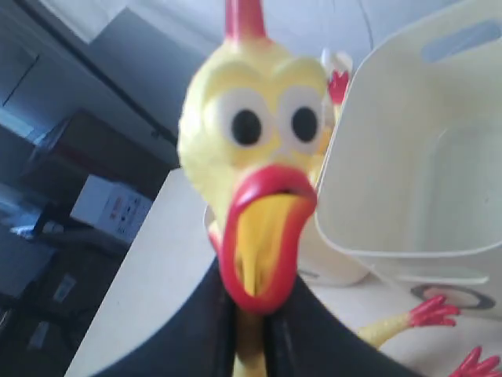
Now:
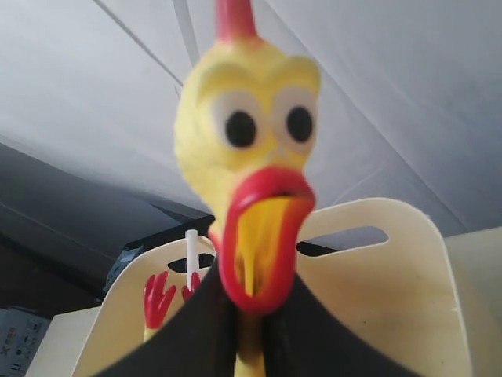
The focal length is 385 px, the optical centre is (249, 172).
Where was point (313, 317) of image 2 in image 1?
on the gripper
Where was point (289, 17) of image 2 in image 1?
out of view
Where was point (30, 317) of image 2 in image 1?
[132, 193]
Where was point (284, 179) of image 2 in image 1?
moved
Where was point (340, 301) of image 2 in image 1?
[441, 115]
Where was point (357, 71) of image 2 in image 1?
out of view
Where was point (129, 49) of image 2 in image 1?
out of view
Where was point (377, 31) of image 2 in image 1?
out of view
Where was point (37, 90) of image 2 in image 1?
out of view
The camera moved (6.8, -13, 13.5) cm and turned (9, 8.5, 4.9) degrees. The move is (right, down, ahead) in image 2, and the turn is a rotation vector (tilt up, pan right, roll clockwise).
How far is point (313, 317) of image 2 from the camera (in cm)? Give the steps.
Match in image 1: it moves with the camera, so can't triangulate
Estimated depth ~ 7.9 cm
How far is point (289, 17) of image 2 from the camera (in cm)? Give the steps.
Match in image 1: out of view, so can't triangulate
Estimated depth ~ 35.3 cm
